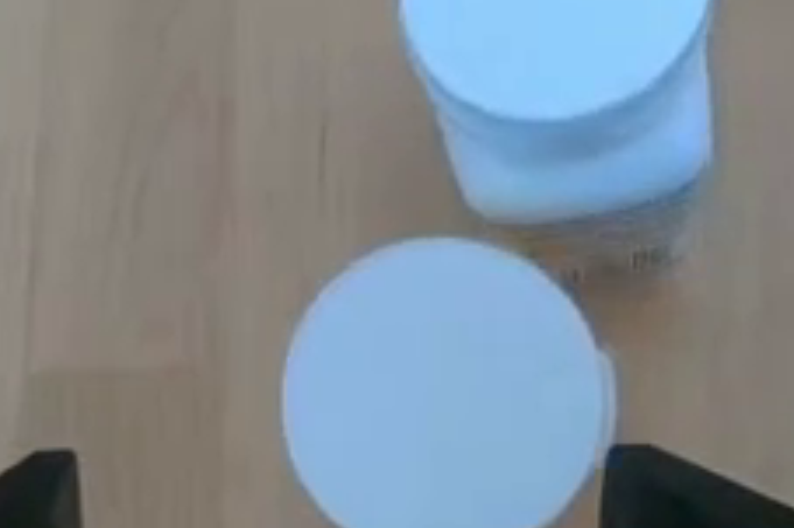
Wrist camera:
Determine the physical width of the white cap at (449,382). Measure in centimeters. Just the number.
4.4
